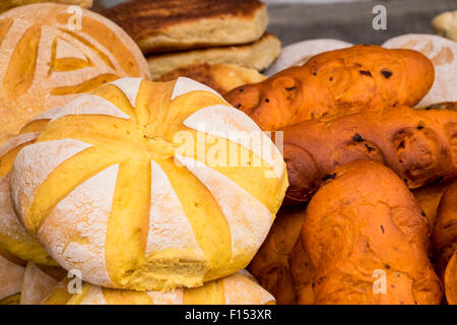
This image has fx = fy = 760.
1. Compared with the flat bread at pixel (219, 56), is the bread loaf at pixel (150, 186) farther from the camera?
Nope.
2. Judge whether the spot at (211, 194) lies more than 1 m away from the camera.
Nope.
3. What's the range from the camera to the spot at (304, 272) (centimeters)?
~67.4 cm.
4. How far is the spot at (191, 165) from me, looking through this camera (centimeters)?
~61.8 cm.
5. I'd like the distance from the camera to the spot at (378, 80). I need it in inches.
~32.0 in.
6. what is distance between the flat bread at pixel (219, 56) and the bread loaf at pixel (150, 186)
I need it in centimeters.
~48.2 cm.
